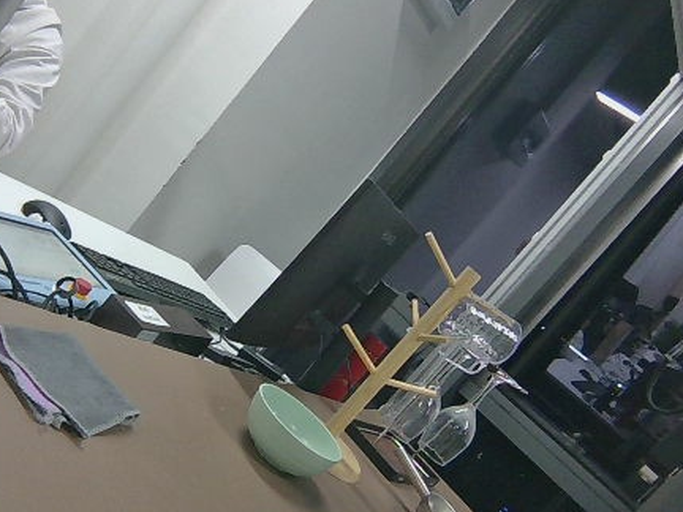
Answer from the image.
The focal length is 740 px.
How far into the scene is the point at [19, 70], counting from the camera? Roughly 1.43 meters.
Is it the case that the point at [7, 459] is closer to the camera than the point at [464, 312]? Yep
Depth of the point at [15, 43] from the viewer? 1.44 meters or so.
